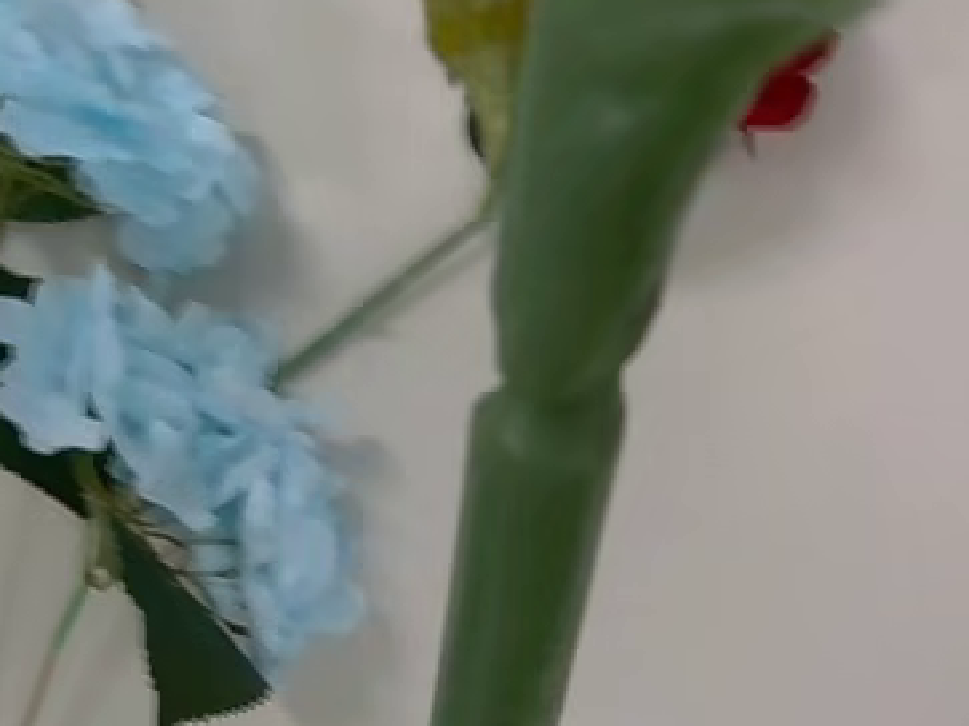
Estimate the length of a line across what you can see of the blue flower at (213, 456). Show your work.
Real span ≈ 16.4 cm
Opposite edges: (38, 287), (361, 599)
Span in pixels = √((361 - 38)² + (599 - 287)²) = 449 px
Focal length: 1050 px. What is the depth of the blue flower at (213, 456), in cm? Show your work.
Depth = focal length · real span / span in pixels = 1050 · 16.4 / 449 = 38.4 cm
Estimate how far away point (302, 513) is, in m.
0.365
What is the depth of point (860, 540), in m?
0.350
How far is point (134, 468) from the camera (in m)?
0.329
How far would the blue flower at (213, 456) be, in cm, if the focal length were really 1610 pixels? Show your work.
Depth = focal length · real span / span in pixels = 1610 · 16.4 / 449 = 58.8 cm
